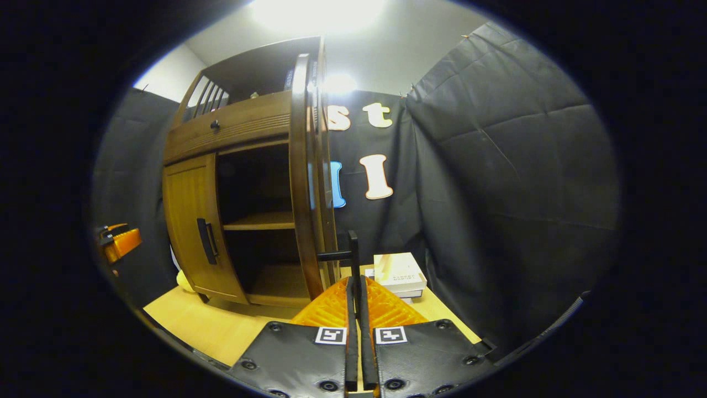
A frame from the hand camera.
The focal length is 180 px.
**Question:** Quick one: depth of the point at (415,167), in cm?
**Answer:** Its depth is about 111.9 cm.

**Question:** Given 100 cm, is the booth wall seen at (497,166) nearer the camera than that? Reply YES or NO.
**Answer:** YES

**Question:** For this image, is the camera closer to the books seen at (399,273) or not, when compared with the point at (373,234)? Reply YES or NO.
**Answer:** YES

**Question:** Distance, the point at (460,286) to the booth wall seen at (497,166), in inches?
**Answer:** I'd say 26.5 in.

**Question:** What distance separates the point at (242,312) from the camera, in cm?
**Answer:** About 42.1 cm.

